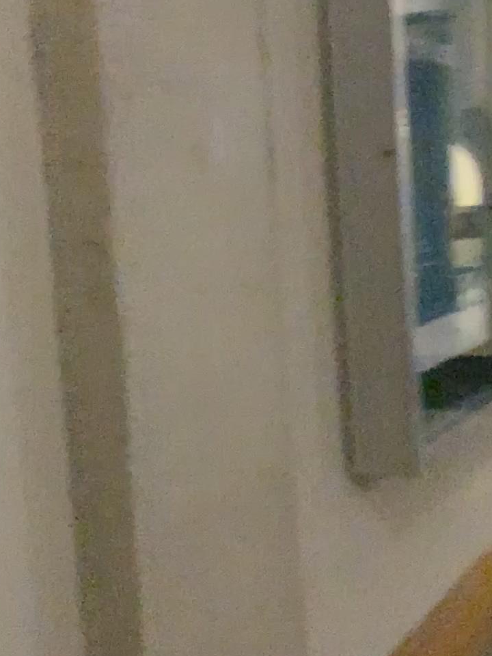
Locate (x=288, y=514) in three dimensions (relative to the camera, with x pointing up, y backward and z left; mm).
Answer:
(-372, -2204, -82)

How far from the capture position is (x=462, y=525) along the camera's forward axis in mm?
3650

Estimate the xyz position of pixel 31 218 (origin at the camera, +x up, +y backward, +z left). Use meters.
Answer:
(0.16, -1.58, 0.31)

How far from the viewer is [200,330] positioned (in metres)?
1.84

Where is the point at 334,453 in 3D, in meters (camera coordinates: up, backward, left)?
(-0.30, -2.64, -0.21)

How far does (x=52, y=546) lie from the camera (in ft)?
5.32

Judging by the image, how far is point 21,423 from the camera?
1.57m

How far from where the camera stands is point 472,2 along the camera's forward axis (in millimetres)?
3341

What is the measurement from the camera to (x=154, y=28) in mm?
1702

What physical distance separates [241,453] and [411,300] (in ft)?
3.95

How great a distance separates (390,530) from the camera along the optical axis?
3013 mm

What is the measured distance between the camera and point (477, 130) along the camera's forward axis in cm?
339

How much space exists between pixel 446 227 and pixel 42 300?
6.17 feet

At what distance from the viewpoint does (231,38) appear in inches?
75.8
